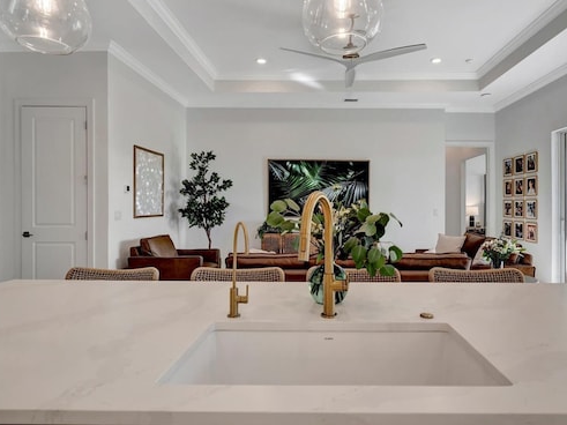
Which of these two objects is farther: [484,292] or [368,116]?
[368,116]

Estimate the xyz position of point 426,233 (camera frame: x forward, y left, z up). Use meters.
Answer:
(5.61, -2.37, -0.35)

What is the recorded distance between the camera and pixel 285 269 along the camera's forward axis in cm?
288

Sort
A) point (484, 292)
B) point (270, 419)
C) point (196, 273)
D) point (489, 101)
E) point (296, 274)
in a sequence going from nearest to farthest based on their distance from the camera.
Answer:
point (270, 419)
point (484, 292)
point (196, 273)
point (296, 274)
point (489, 101)

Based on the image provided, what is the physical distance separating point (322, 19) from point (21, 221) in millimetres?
3777

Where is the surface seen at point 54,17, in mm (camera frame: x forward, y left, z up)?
(1517, 932, 802)

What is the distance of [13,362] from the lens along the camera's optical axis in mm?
805

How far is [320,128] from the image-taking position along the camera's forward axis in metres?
5.80

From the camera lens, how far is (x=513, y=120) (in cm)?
509

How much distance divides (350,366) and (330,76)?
4570 millimetres

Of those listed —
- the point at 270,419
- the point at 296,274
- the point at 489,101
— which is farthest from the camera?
the point at 489,101

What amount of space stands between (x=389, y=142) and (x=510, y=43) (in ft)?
7.49

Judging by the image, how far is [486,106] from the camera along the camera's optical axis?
5.45 metres

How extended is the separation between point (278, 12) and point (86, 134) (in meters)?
2.29

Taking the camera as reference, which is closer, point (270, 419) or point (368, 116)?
point (270, 419)

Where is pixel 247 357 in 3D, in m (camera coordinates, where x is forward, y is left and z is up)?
(1.03, 0.10, -0.41)

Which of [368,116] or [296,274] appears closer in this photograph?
[296,274]

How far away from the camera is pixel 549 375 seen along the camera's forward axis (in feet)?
2.12

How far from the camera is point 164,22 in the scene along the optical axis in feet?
11.3

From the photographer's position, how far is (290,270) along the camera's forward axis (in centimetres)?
285

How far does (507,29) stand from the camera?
3402mm

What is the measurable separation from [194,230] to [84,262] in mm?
2267

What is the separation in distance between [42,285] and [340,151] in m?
4.84
